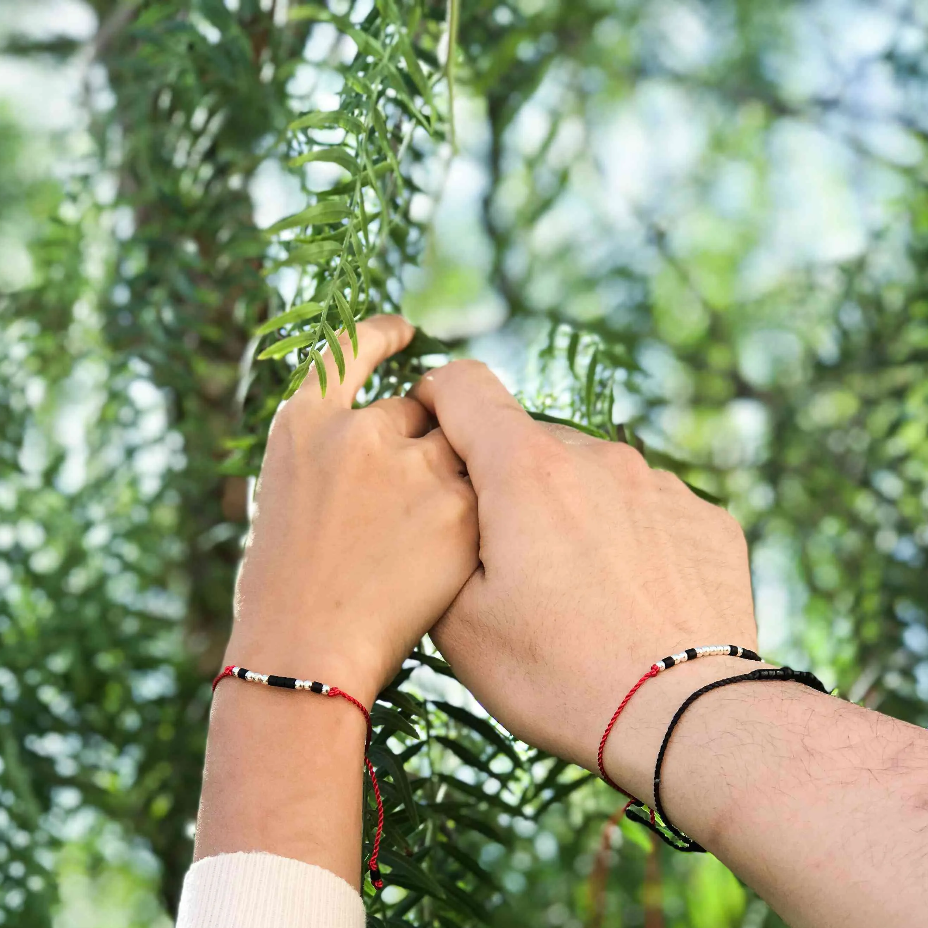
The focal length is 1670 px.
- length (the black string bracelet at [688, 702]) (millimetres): 73
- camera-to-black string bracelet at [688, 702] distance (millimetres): 561
